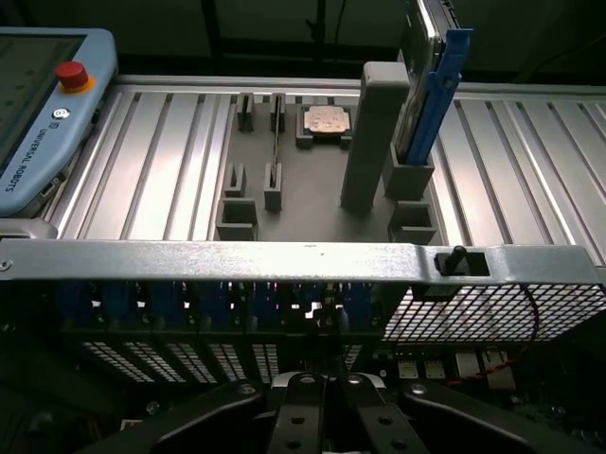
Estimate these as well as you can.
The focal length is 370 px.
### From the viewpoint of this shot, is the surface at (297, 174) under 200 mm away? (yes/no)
No.

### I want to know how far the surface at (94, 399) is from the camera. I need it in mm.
205 mm.

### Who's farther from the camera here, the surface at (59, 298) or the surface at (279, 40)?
The surface at (279, 40).

